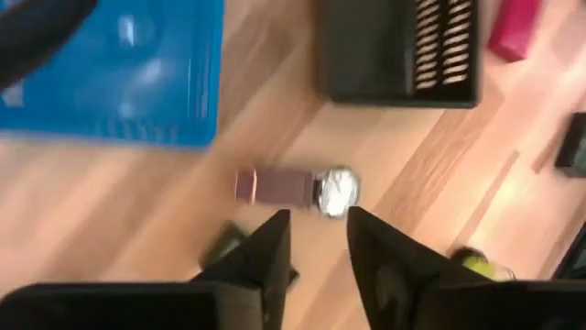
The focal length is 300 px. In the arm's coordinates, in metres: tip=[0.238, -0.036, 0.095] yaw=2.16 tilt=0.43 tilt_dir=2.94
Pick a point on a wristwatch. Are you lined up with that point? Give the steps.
Wristwatch: at (302, 187)
Where the gripper would land: (265, 189)
Error right in the image ≈ 0.026 m
Error up in the image ≈ 0.001 m
Image right, in the arm's axes = (cos(yaw), sin(yaw)) = (cos(2.16), sin(2.16)) = (-0.556, 0.831)
Image up, in the arm's axes = (-sin(yaw), cos(yaw)) = (-0.831, -0.556)
Move = error right · image right + error up · image up = 0.026 · (-0.556, 0.831) + 0.001 · (-0.831, -0.556) = (-0.015, 0.021) m
New position = tip + move = (0.238, -0.036) + (-0.015, 0.021) = (0.223, -0.015) m
Distance to move = √((-0.015)² + 0.021²) = 0.026 m
Lined up (within 0.02 m)? 0.026 ≥ 0.02, so no
